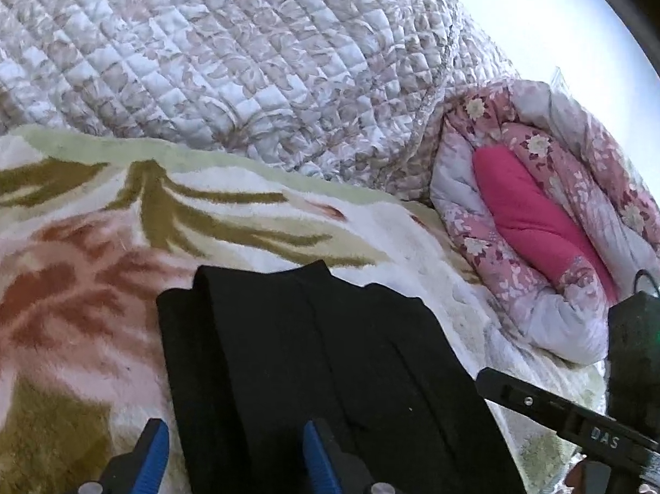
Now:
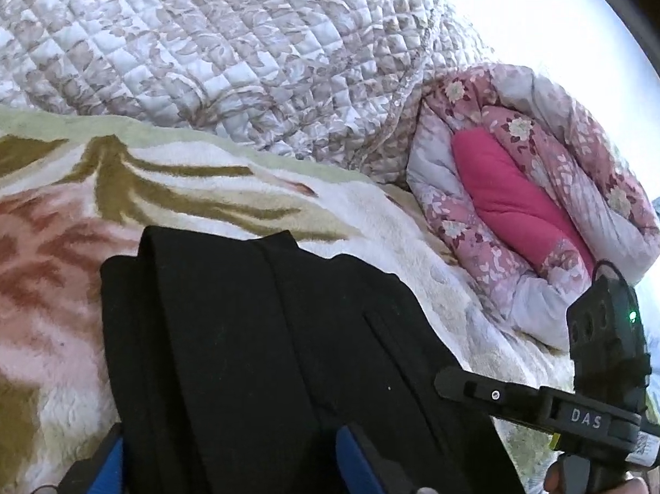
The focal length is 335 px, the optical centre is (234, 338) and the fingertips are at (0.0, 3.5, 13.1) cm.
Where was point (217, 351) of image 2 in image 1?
[272, 380]
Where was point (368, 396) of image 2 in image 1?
[393, 416]
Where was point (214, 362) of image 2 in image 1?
[270, 389]
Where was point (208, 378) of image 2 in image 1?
[265, 403]
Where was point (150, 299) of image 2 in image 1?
[208, 331]
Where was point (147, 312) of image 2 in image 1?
[206, 342]
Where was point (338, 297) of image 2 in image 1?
[368, 325]
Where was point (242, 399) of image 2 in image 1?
[293, 421]
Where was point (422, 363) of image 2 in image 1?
[443, 384]
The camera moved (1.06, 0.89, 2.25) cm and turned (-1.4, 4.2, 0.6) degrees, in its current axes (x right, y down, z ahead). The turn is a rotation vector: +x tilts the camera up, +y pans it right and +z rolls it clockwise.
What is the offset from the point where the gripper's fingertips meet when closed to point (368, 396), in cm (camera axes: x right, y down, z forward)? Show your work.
In image 1: (393, 416)
Lens distortion: too large to triangulate
Depth by eye ≈ 13.7 cm
Right of the camera ≈ 5.9 cm
Down from the camera ≈ 2.5 cm
From the fingertips = (right, down, depth) − fingertips = (5.9, 2.5, 13.7) − (0.0, 3.5, 13.1) = (5.9, -1.0, 0.6) cm
Is that point where the fingertips would close? no
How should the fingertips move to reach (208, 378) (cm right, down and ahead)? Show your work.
In image 1: (265, 403)
Lens distortion: small
With the camera's turn undone = (265, 403) rotated by (1.4, -4.2, -0.6) degrees = (241, 394)
Disparity in x = 241 − 208 = 33 px
Pixels from centre = 241 − 234 = 7 px
Depth = (focal length × move right − pixels from centre × move ahead) ÷ disparity = (335 × 1.06 − 7 × 2.25) ÷ 33 = (355.1 − 15.75) ÷ 33 = 339.35 ÷ 33 = 10.3 cm
Right of the camera = (x − centre x) × depth ÷ focal length = (208 − 234) × 10.3 ÷ 335 = -0.8 cm
Down from the camera = (y − centre y) × depth ÷ focal length = (378 − 338) × 10.3 ÷ 335 = 1.2 cm
From the fingertips = (right, down, depth) − fingertips = (-0.8, 1.2, 10.3) − (0.0, 3.5, 13.1) = (-0.8, -2.3, -2.8) cm
Is that point where the fingertips would close? no
